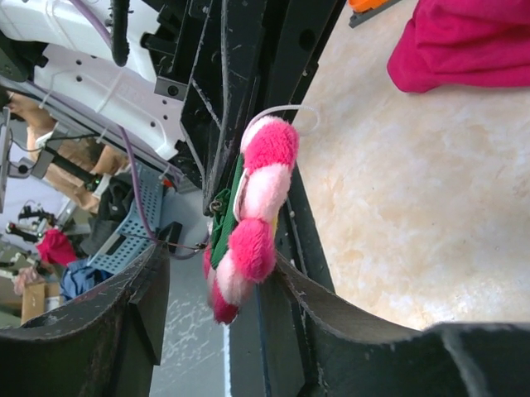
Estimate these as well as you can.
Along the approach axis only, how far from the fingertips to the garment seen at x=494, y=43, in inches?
8.3in
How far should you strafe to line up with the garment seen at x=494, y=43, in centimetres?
right 23.5cm
